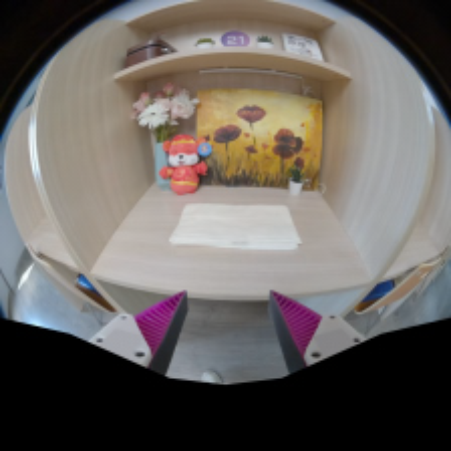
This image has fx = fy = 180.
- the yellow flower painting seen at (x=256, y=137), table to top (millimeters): 370
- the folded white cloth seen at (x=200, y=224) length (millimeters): 329
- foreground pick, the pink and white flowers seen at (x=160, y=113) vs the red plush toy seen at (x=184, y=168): pink and white flowers
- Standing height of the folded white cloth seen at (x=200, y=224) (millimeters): 16
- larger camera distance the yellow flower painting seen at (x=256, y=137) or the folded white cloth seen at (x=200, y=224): yellow flower painting
